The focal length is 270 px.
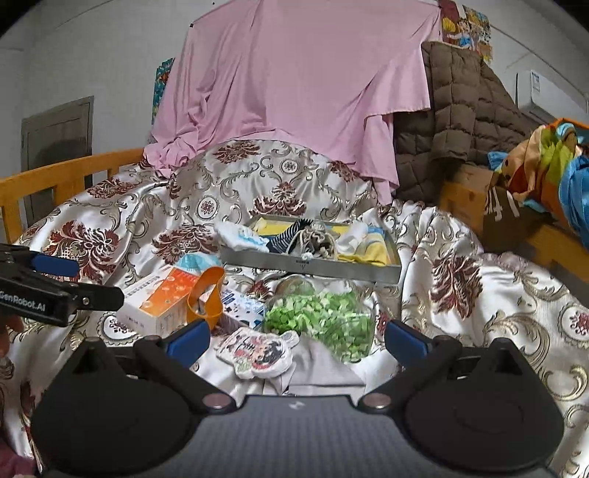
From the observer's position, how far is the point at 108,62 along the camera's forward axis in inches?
39.76

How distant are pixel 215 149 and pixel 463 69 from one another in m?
0.925

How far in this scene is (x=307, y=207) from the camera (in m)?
0.766

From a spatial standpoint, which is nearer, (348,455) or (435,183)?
(348,455)

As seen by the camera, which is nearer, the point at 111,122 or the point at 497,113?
the point at 497,113

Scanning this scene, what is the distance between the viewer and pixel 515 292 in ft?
0.956

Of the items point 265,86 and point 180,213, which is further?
point 265,86

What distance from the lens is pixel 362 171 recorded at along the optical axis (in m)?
0.899

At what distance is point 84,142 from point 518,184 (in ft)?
6.656

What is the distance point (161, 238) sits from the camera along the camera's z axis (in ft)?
1.857

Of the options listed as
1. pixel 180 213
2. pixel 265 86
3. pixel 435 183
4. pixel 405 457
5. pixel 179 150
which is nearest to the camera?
pixel 405 457

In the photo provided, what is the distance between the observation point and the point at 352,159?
1103 mm

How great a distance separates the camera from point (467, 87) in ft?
2.042

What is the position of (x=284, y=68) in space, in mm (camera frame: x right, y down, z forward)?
(-63, -850, 1031)

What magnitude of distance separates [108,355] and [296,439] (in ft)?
0.204

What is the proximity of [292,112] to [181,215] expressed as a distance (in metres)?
0.746

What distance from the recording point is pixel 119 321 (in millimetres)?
298

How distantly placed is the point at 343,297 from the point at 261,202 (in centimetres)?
46.9

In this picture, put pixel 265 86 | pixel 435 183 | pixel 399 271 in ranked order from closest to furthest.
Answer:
pixel 399 271 → pixel 435 183 → pixel 265 86

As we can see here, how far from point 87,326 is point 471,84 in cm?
111.3

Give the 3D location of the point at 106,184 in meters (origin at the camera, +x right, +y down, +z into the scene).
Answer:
(-0.502, -0.186, 0.571)

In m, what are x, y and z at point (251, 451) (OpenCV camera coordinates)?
(-0.008, 0.036, 0.040)

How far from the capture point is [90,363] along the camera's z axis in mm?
65
